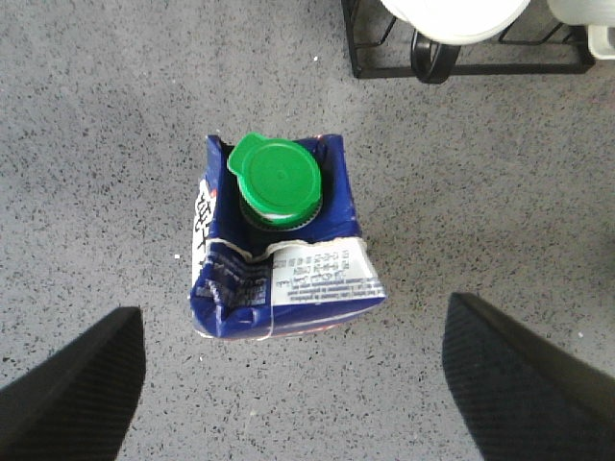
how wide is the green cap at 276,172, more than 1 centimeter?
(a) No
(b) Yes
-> b
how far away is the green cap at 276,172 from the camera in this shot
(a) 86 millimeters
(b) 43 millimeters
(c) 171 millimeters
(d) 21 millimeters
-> c
